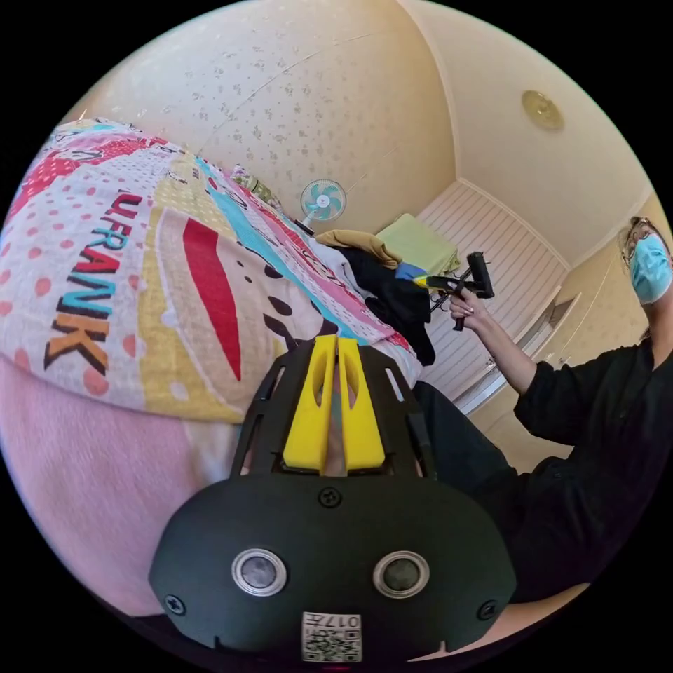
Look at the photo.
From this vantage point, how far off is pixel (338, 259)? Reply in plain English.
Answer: It's roughly 0.75 meters from the lens.
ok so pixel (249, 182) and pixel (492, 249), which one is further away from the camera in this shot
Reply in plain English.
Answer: My answer is pixel (492, 249).
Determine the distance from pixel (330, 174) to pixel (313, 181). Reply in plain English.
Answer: I'd say 0.31 meters.
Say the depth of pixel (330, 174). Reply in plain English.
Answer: Approximately 1.49 meters.
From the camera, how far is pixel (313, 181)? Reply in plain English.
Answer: Looks like 1.35 meters.
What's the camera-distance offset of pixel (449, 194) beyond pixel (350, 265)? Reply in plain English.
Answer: 1.52 meters.
